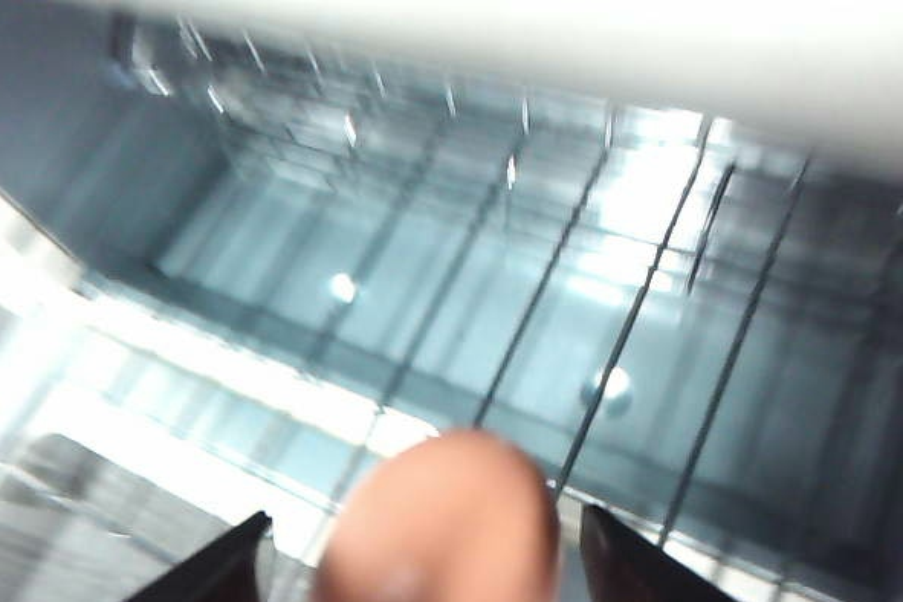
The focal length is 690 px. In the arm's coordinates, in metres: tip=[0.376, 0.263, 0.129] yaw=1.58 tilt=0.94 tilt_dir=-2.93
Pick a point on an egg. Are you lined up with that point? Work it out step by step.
Egg: pixel (439, 587)
Where the gripper would land if lowered straight down: (431, 530)
Offset right in the image: about 0.005 m
Offset up in the image: about -0.013 m
Image right, in the arm's axes = (cos(yaw), sin(yaw)) = (cos(1.58), sin(1.58)) = (-0.009, 1.000)
Image up, in the arm's axes = (-sin(yaw), cos(yaw)) = (-1.000, -0.009)
Move = offset right * image right + offset up * image up = 0.005 * (-0.009, 1.000) + (-0.013) * (-1.000, -0.009) = (0.013, 0.005) m
Target = tip + move = (0.376, 0.263) + (0.013, 0.005) = (0.389, 0.268) m
Length of the move = sqrt(0.013^2 + 0.005^2) = 0.014 m
Lined up (within 0.02 m)? 0.014 < 0.02, so yes
